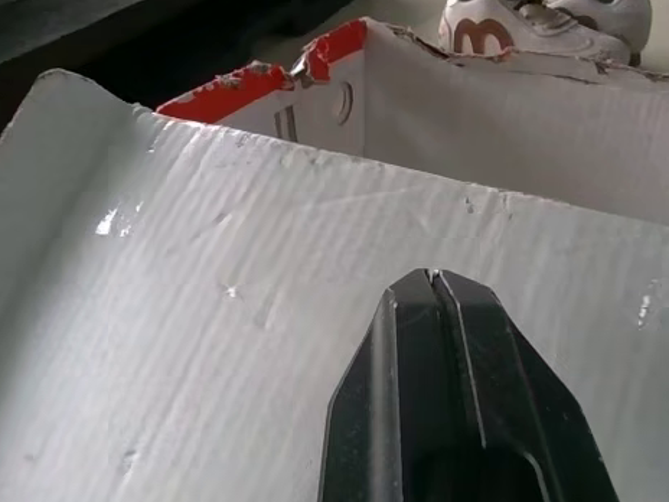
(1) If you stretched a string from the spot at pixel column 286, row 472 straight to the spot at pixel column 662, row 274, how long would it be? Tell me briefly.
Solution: Looks like 87 millimeters.
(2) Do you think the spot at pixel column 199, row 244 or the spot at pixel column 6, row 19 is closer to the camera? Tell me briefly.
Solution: The spot at pixel column 199, row 244 is closest.
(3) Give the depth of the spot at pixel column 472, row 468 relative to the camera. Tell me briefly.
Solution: Looks like 59 millimeters.
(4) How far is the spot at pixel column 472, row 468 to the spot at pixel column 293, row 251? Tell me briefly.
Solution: I get 86 millimeters.
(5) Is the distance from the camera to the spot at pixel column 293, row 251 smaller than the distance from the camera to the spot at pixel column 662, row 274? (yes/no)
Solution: no
